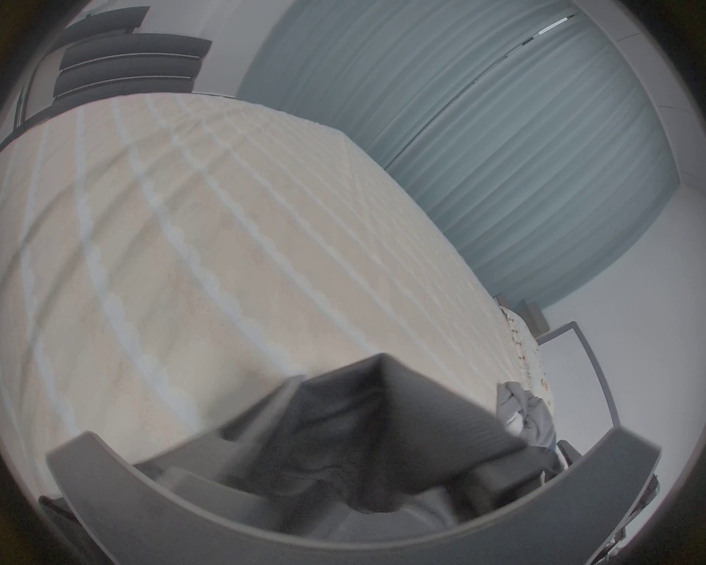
The surface at column 432, row 223 or the surface at column 360, row 142: which one is nearer the camera?
[1] the surface at column 432, row 223
[2] the surface at column 360, row 142
1

what depth is the surface at column 281, row 138 at
[1] 18.6cm
[2] 37.0cm
[3] 26.2cm
[4] 52.2cm
2

distance from camera to the surface at column 491, row 258?
[1] 80.9cm
[2] 120.5cm
2

How much is the distance from the surface at column 432, row 223 to the surface at column 491, row 258?
[1] 37.4cm
[2] 67.7cm
2

Estimate the distance from the camera to the surface at column 497, row 294.
[1] 133.9cm
[2] 41.4cm
[3] 23.1cm
[4] 74.5cm
1

What's the distance from my viewpoint to the surface at column 267, row 297?
[1] 27.4cm
[2] 16.3cm
2

